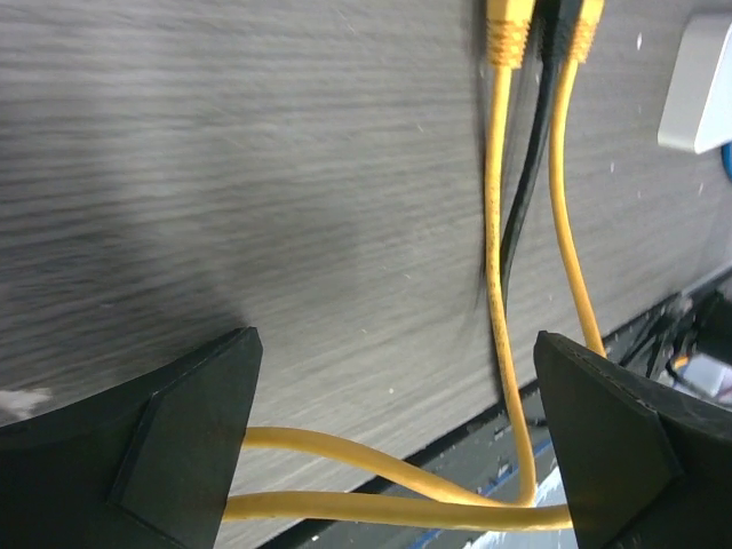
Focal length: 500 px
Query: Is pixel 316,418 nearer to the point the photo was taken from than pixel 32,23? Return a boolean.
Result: false
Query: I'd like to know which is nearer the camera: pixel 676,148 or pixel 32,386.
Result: pixel 32,386
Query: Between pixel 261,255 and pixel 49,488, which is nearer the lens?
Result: pixel 49,488
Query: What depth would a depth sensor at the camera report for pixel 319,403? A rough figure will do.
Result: 19 centimetres
